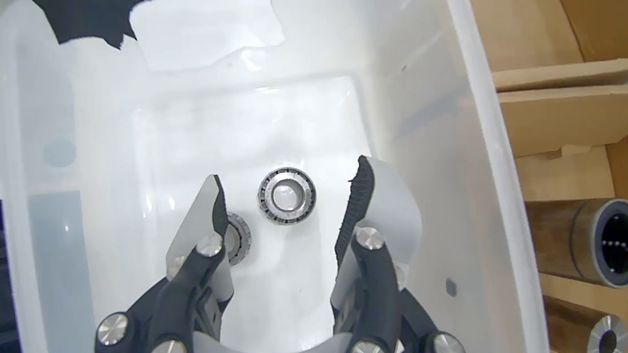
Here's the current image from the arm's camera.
Query: open gripper how much for the small steel bearing? Tell me briefly.
Result: Probably around 3.7 cm.
Query: Depth estimate for the small steel bearing, please. Answer in a sentence.
Result: I'd say 18.7 cm.
